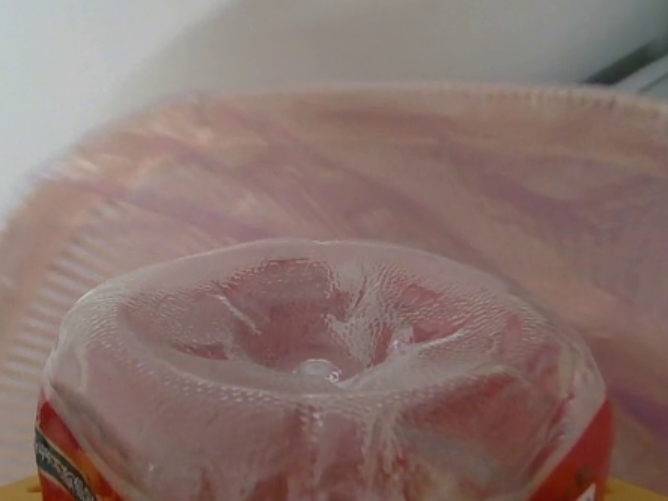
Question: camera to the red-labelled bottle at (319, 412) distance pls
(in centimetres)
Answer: 6.1 cm.

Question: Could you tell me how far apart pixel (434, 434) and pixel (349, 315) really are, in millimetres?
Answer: 34 mm.

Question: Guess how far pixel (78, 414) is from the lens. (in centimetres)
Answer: 6.5 cm.

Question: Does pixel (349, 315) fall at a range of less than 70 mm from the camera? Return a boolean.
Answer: False

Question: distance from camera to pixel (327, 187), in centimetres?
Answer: 19.2 cm.

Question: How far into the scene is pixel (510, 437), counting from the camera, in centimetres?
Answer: 6.4 cm.

